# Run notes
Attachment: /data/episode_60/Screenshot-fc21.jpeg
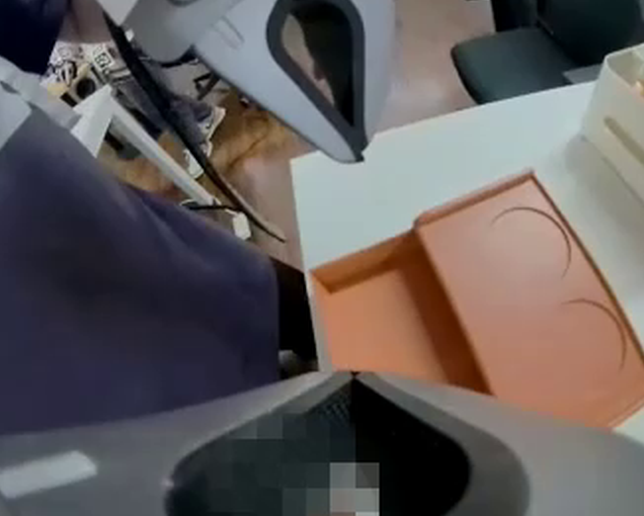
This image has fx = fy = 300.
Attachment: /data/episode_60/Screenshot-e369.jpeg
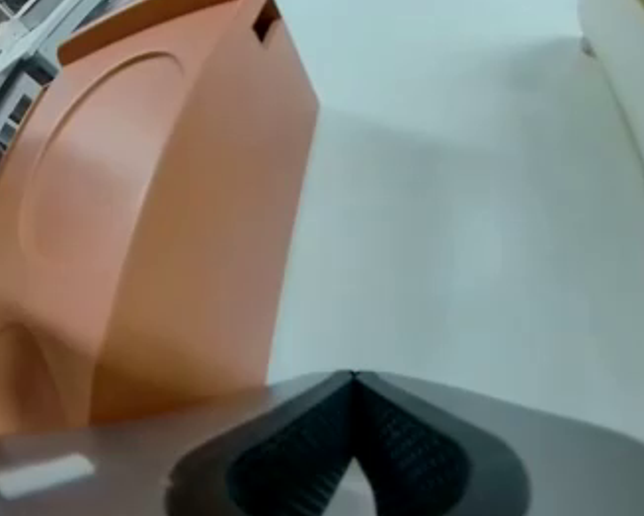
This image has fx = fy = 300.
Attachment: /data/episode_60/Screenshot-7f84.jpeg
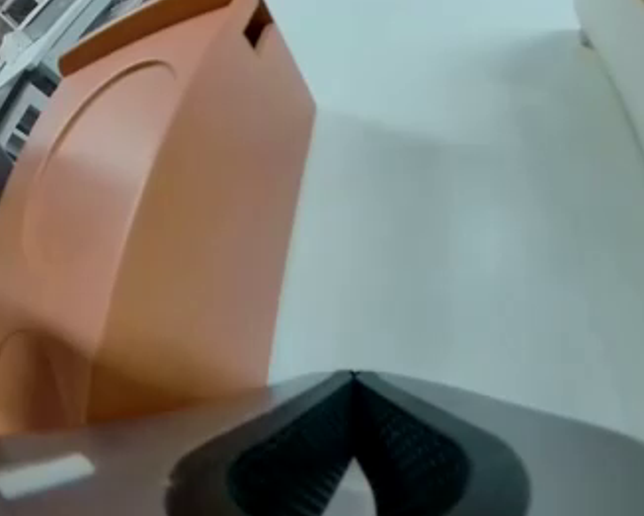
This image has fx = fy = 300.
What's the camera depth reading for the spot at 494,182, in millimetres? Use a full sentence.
From the look of it, the spot at 494,182 is 111 mm from the camera.
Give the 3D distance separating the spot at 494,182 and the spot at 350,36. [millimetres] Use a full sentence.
The direct distance between the spot at 494,182 and the spot at 350,36 works out to 136 mm.
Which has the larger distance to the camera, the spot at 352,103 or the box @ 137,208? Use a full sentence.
Given the spot at 352,103 and the box @ 137,208, the farther one from the lens is the spot at 352,103.
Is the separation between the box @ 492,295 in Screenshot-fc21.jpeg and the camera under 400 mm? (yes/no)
yes
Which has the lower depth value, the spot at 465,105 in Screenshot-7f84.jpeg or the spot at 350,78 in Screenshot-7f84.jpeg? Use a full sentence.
Of the spot at 465,105 in Screenshot-7f84.jpeg and the spot at 350,78 in Screenshot-7f84.jpeg, the camera is closer to the spot at 465,105 in Screenshot-7f84.jpeg.
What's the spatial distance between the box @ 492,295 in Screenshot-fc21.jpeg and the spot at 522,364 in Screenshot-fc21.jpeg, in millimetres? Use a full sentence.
The 3D distance between the box @ 492,295 in Screenshot-fc21.jpeg and the spot at 522,364 in Screenshot-fc21.jpeg comes to 73 mm.
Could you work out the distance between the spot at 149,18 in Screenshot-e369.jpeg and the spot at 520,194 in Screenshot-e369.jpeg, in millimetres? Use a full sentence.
The vector from the spot at 149,18 in Screenshot-e369.jpeg to the spot at 520,194 in Screenshot-e369.jpeg has a length of 181 mm.
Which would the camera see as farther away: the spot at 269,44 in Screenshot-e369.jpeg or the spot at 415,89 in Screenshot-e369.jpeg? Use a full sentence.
Measured from the camera, the farther of the spot at 269,44 in Screenshot-e369.jpeg and the spot at 415,89 in Screenshot-e369.jpeg is the spot at 415,89 in Screenshot-e369.jpeg.
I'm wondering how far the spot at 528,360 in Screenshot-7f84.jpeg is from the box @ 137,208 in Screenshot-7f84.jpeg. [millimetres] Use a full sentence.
The actual distance between the box @ 137,208 in Screenshot-7f84.jpeg and the spot at 528,360 in Screenshot-7f84.jpeg is close to 134 mm.
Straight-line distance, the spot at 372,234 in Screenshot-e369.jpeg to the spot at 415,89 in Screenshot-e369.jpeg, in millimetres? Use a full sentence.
The distance of the spot at 372,234 in Screenshot-e369.jpeg from the spot at 415,89 in Screenshot-e369.jpeg is about 84 mm.
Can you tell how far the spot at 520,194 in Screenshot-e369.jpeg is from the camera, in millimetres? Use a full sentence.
The spot at 520,194 in Screenshot-e369.jpeg is at a depth of 108 mm.
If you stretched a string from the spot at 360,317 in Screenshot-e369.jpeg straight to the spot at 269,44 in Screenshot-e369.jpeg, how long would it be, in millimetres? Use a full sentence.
The real-world distance between the spot at 360,317 in Screenshot-e369.jpeg and the spot at 269,44 in Screenshot-e369.jpeg is approximately 118 mm.
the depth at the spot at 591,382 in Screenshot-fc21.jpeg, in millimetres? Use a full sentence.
The camera sees the spot at 591,382 in Screenshot-fc21.jpeg at a depth of 203 mm.
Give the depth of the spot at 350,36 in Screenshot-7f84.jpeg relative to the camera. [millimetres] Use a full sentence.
Seen from the camera, the spot at 350,36 in Screenshot-7f84.jpeg lies at a depth of 163 mm.
